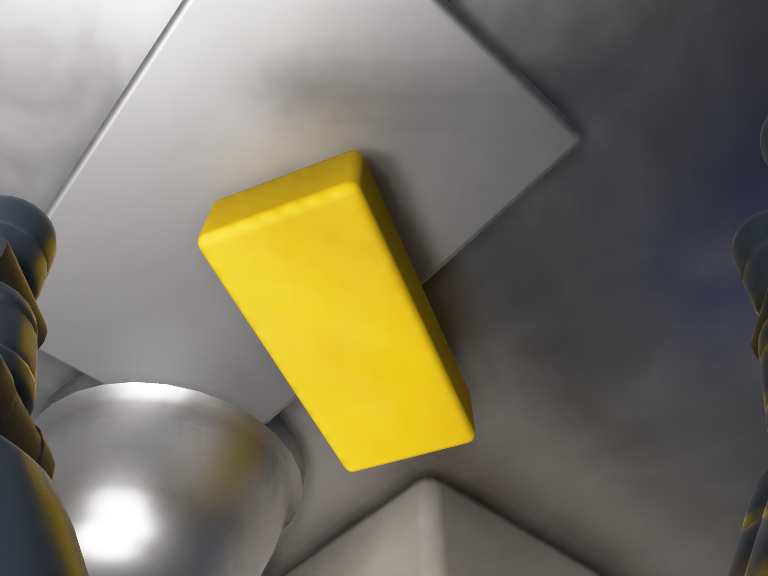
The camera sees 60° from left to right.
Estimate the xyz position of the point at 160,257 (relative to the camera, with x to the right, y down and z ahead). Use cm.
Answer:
(-8.7, -1.2, 26.0)

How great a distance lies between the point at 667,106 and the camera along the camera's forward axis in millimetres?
234

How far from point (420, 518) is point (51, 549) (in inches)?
11.08

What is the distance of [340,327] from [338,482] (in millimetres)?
149

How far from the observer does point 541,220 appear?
0.859 feet

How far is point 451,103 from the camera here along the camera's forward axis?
222mm

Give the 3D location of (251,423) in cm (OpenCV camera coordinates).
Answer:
(-6.2, 6.4, 31.1)

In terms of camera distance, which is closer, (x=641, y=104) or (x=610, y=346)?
(x=641, y=104)

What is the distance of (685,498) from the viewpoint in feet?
1.192

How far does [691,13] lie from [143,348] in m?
0.245

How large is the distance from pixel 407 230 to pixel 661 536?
0.261m

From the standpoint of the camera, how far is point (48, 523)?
0.222 ft

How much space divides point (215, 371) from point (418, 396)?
3.74 inches

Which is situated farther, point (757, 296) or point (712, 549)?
point (712, 549)

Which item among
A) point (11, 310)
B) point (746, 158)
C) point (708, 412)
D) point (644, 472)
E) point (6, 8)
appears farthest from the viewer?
point (644, 472)

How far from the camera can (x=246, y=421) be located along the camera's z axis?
1.017ft

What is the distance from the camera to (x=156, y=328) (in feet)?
0.921

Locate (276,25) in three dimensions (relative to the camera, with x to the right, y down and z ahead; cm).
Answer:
(-3.4, -8.2, 20.8)

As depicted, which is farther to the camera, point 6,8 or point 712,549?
point 712,549

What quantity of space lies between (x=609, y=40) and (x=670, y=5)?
21mm

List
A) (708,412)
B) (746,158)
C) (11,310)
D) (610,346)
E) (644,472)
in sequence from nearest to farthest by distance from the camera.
(11,310)
(746,158)
(610,346)
(708,412)
(644,472)

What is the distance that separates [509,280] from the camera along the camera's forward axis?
279 millimetres

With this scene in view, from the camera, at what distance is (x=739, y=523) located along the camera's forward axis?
0.376m
